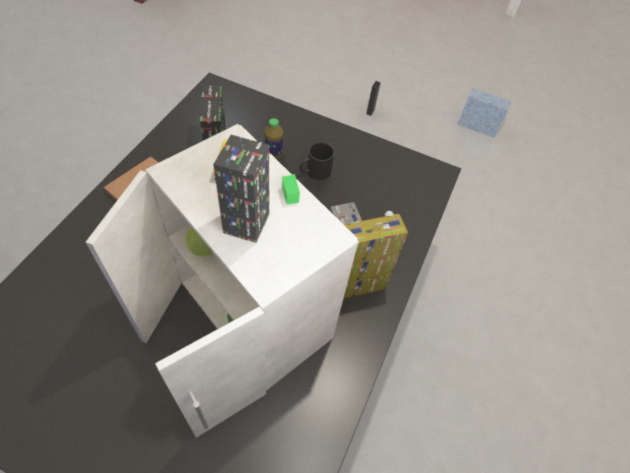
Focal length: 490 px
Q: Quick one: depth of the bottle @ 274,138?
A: 1.61 m
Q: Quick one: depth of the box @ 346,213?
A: 1.54 m
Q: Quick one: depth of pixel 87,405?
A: 1.19 m
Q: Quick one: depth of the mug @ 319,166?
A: 1.59 m
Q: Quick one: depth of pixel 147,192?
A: 1.03 m
